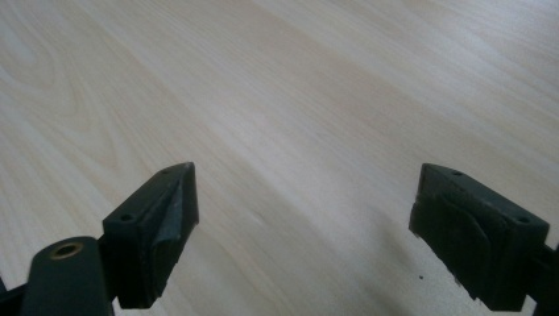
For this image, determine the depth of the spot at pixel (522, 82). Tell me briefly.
Looking through the camera, the spot at pixel (522, 82) is about 14.7 cm away.
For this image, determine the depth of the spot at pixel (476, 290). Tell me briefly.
Looking through the camera, the spot at pixel (476, 290) is about 7.1 cm away.
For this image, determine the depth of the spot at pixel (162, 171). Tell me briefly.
Looking through the camera, the spot at pixel (162, 171) is about 8.7 cm away.
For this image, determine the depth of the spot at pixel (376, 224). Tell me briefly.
Looking through the camera, the spot at pixel (376, 224) is about 12.1 cm away.
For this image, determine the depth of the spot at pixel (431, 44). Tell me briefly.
Looking through the camera, the spot at pixel (431, 44) is about 16.3 cm away.
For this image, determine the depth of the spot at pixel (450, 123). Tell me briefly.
Looking through the camera, the spot at pixel (450, 123) is about 14.0 cm away.
